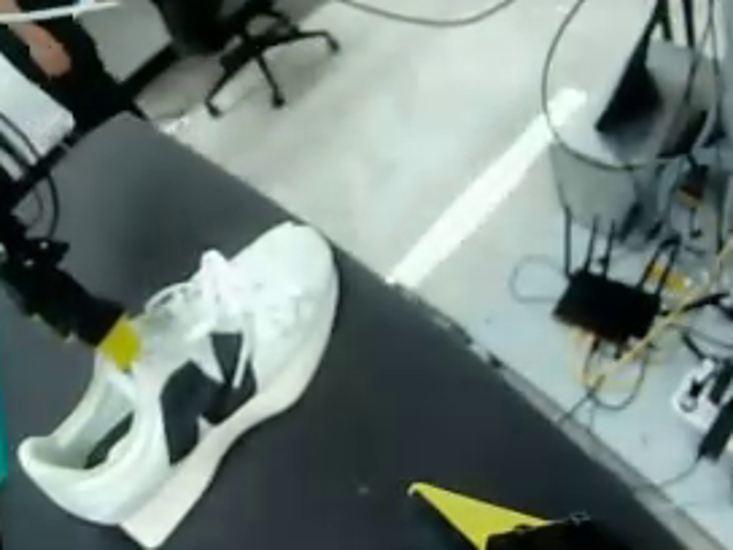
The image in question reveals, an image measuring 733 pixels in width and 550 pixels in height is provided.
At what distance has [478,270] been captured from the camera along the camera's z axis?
1.403 m

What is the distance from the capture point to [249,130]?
2297 millimetres

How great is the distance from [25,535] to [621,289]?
3.493 feet

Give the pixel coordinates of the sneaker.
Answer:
[179,397]

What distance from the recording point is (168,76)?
3128 mm

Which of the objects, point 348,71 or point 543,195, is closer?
point 543,195

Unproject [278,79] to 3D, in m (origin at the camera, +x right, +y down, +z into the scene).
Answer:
(-0.367, -0.889, 2.468)

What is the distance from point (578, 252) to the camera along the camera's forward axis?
1182 millimetres

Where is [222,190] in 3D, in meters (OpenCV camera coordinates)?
(-0.166, -0.100, 0.644)

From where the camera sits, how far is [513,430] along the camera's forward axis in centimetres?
34.6

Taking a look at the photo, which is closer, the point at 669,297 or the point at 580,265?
the point at 669,297

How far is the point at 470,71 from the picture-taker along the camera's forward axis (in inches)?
76.16

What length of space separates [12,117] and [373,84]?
2.094m

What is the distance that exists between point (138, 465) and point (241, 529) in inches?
3.45

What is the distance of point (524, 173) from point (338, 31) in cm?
143.9

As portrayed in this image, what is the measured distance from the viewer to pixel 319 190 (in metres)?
1.871

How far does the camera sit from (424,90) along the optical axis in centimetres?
197.1

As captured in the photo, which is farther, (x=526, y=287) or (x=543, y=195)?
(x=543, y=195)
